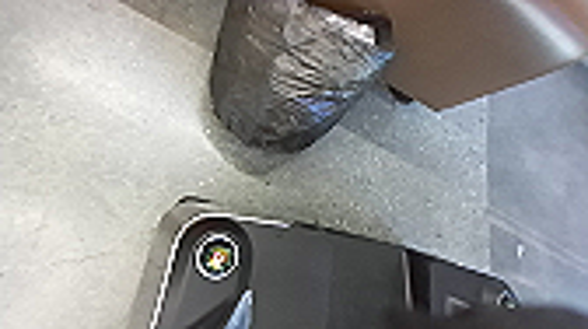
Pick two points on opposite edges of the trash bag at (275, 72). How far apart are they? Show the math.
True size ≈ 27.5 cm
Edges: (214, 57), (360, 94)
Size in the image = √((360 − 214)² + (94 − 57)²) = 151 px
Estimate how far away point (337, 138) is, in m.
0.857
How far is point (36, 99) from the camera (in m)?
0.618
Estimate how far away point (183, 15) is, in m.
0.745
